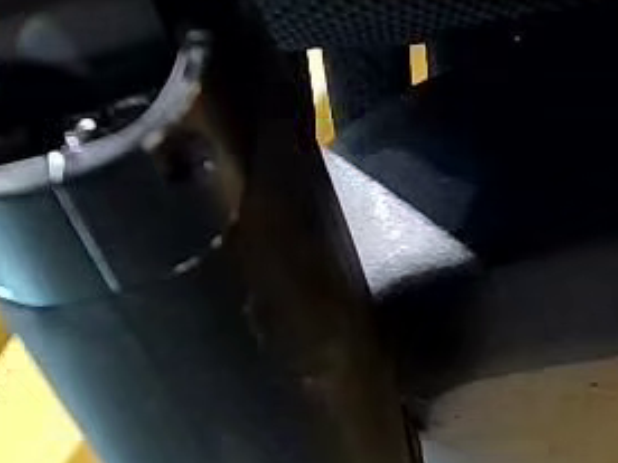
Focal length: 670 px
**Find the real distance, not the image one, between point (594, 309) and point (522, 327). Answer in centimetres.**
approx. 0.8 centimetres

**Tell me the distance from the camera to point (522, 327). Answer in centimetres.**
approx. 7.2 centimetres

**How far into the scene is point (296, 408), counting from the camera? Answer in centimetres.**
approx. 6.8 centimetres

**Need depth of point (296, 197) from the camera. Answer in centimetres.**
approx. 6.3 centimetres

